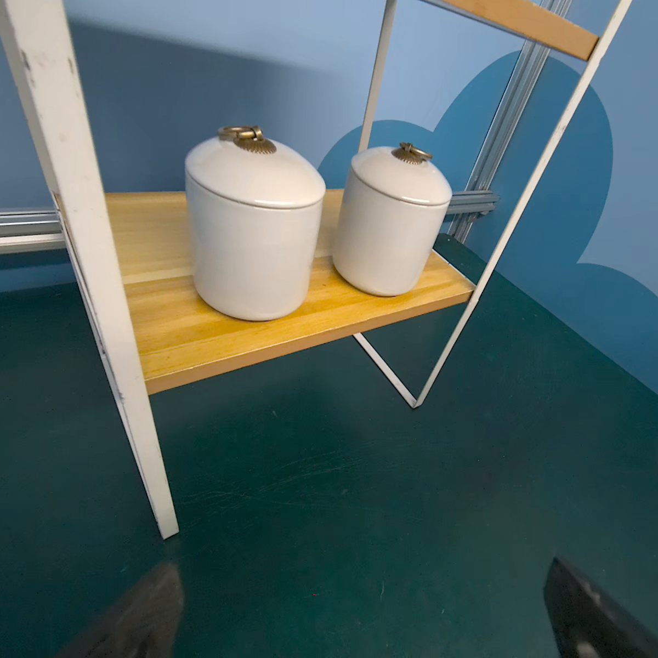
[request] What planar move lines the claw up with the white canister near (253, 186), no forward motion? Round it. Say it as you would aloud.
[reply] left by two inches, up by three inches
